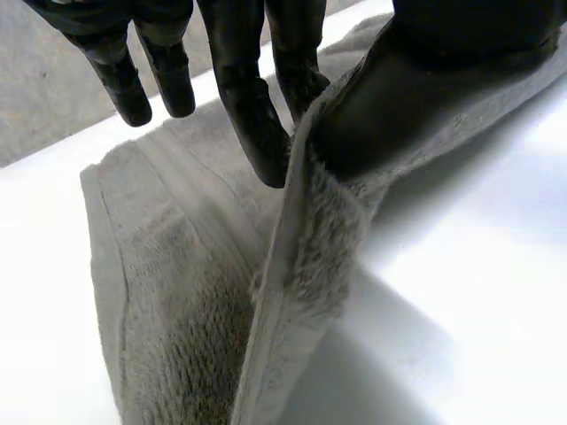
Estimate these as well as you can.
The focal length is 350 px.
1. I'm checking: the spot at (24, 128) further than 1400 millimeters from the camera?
no
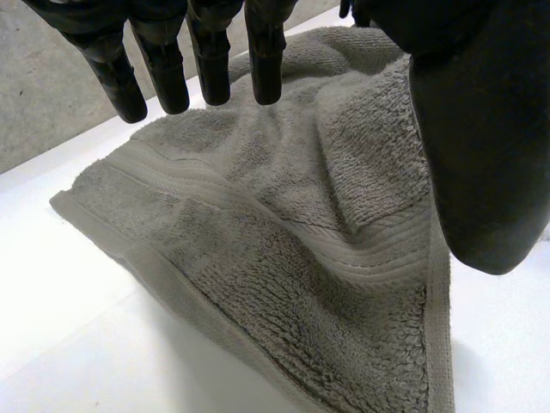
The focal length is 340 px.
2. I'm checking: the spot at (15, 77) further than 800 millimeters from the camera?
no
